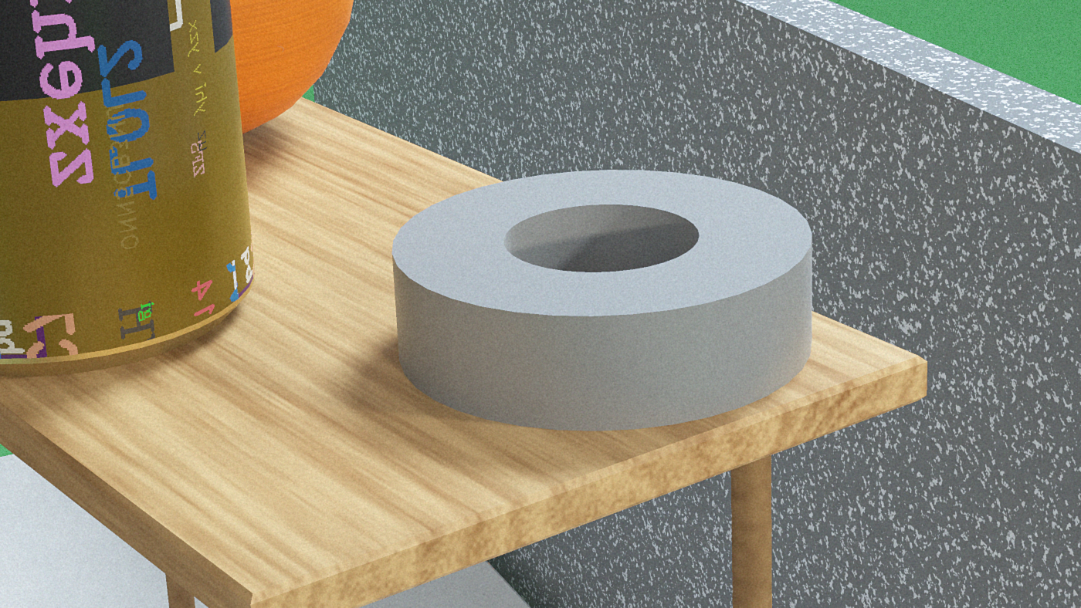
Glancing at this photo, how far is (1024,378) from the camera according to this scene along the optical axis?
1.744 feet

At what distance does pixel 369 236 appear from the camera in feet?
1.474

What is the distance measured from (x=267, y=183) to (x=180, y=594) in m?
0.188

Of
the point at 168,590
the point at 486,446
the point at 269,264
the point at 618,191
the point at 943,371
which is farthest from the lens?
the point at 168,590

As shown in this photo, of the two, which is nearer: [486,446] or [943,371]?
[486,446]

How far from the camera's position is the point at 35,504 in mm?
919

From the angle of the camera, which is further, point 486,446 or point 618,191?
point 618,191

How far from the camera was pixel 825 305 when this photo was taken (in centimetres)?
61.0

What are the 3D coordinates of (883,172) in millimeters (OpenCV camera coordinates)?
(82, -32, 571)

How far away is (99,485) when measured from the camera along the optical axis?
0.355 meters

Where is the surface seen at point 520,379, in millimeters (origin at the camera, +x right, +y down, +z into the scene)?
(-3, 12, 364)

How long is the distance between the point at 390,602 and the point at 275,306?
0.429 meters

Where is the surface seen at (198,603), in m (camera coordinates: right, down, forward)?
(-0.121, 0.106, 0.839)

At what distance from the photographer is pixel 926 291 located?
0.563 m

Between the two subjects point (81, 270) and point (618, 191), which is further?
point (618, 191)

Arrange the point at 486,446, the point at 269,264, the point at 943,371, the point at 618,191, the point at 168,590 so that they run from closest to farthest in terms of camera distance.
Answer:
the point at 486,446 < the point at 618,191 < the point at 269,264 < the point at 943,371 < the point at 168,590

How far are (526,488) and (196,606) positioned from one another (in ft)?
1.678

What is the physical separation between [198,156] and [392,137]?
0.118 m

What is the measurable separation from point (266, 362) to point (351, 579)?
74 millimetres

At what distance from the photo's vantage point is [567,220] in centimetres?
40.4

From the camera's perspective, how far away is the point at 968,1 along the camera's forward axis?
438.4 centimetres

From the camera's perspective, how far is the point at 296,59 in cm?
48.1
